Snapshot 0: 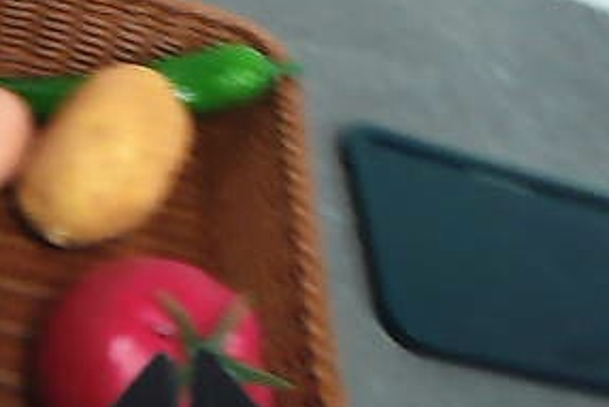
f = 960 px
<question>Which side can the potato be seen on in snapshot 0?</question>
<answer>left</answer>
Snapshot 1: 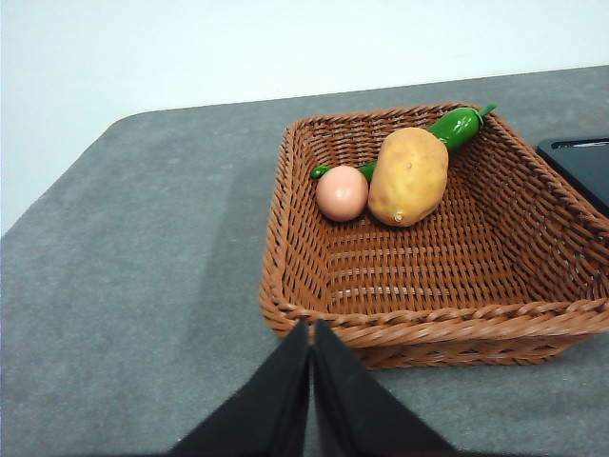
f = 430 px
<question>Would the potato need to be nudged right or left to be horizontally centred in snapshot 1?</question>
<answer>left</answer>
